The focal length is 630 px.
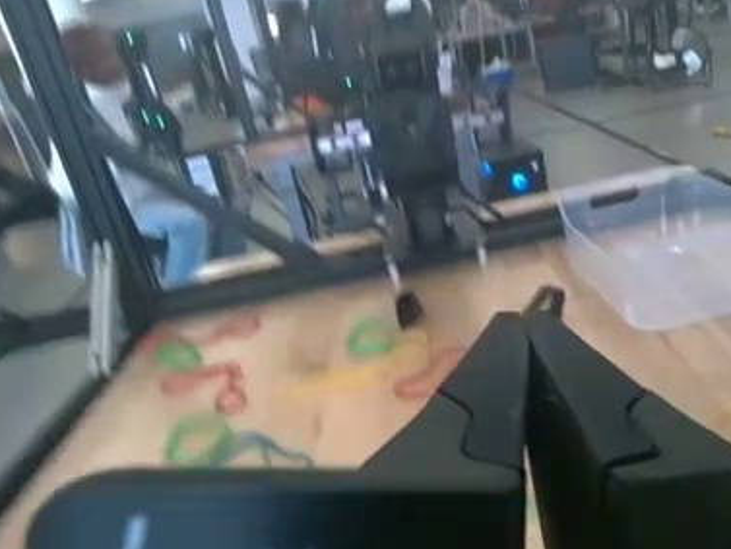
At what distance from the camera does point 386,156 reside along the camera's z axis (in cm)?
58.5

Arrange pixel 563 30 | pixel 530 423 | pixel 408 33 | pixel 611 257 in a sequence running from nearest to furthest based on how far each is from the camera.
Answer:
pixel 530 423
pixel 611 257
pixel 408 33
pixel 563 30

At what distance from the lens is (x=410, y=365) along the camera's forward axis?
1.825 feet

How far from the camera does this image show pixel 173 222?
0.78m

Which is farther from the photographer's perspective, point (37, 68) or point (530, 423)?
point (37, 68)

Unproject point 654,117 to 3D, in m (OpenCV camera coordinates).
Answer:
(1.931, -1.051, 3.956)

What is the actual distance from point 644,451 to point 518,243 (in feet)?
2.34

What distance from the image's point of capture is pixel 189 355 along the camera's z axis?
2.262 feet

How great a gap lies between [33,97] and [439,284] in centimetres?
46.9

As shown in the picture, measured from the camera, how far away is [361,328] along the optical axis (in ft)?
2.12

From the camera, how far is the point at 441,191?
73.6cm

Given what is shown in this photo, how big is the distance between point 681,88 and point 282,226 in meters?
3.98

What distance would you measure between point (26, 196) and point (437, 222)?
2.009 ft

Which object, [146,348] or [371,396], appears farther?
[146,348]

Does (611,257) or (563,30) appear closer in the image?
(611,257)

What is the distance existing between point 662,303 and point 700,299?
0.108 feet

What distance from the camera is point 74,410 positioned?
25.12 inches

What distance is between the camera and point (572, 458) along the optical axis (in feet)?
0.23

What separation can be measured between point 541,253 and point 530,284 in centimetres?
8.4

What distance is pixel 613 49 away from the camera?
12.310 feet

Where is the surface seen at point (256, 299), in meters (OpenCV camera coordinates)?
(-0.127, 0.029, 0.791)

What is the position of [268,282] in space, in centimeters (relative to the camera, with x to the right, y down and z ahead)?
(-11.4, 0.8, 78.9)

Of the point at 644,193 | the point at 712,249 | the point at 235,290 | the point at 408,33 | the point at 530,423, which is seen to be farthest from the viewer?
the point at 235,290
